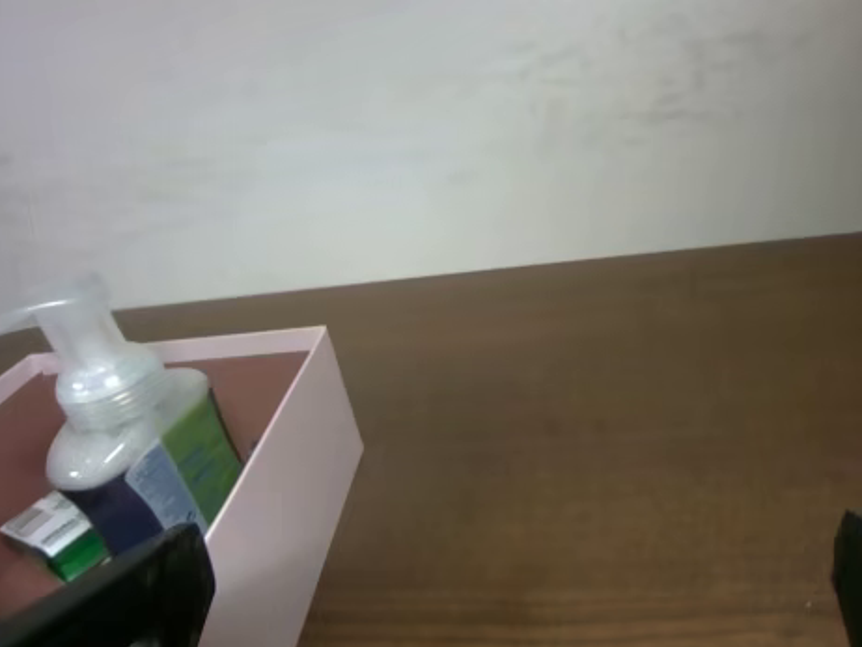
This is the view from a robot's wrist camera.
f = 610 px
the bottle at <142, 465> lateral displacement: Left 154mm.
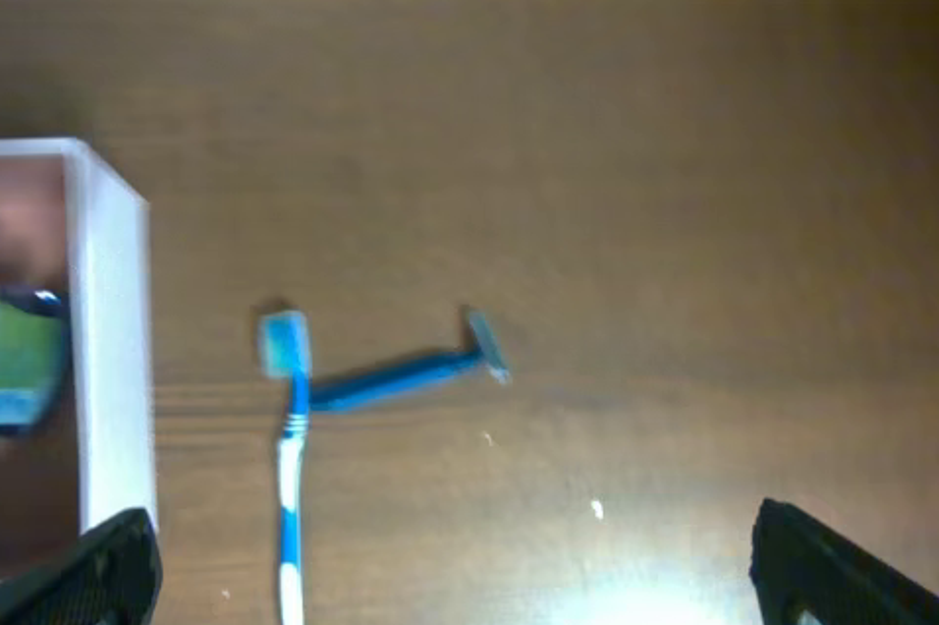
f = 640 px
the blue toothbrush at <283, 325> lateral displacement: Left 88mm.
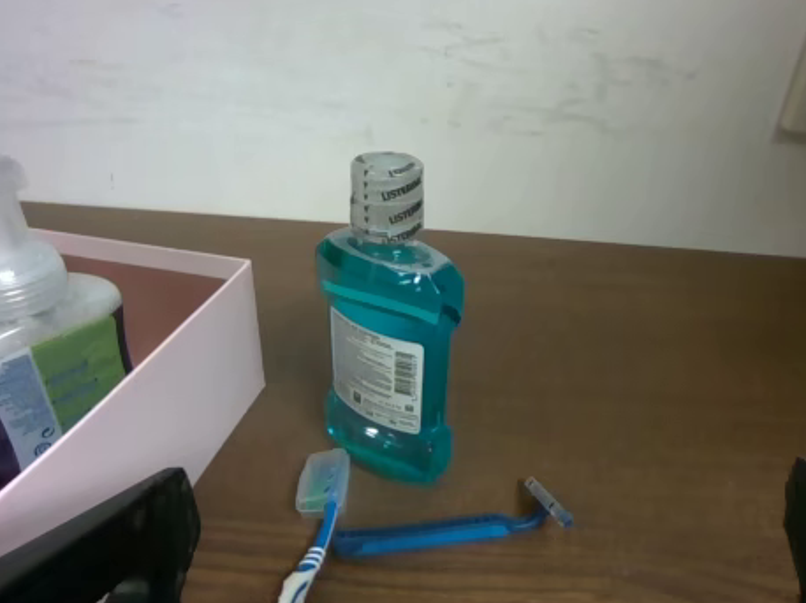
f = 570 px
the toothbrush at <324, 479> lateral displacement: Left 78mm.
